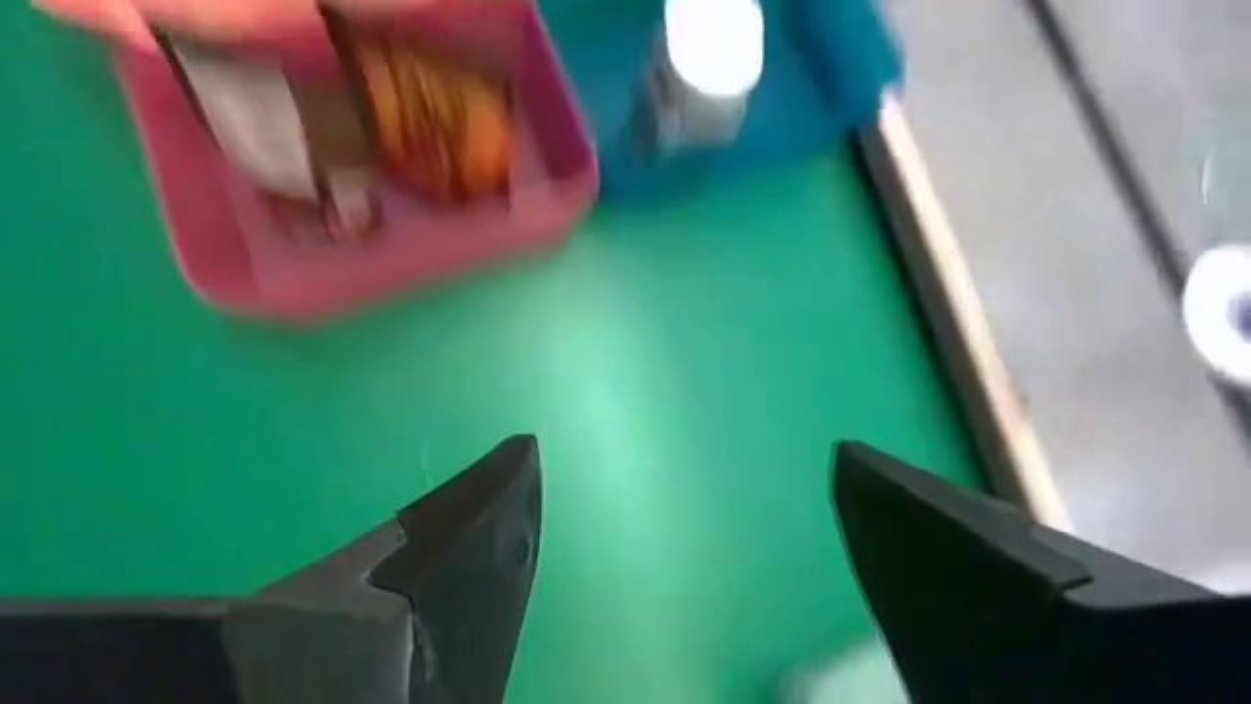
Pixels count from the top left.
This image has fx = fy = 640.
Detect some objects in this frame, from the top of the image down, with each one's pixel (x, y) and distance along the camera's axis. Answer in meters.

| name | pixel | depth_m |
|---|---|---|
| white round object | [714, 47] | 0.275 |
| white cylindrical bottle | [706, 63] | 0.274 |
| blue plastic bin | [829, 65] | 0.397 |
| orange snack package | [440, 124] | 0.284 |
| pink plastic bin | [227, 245] | 0.299 |

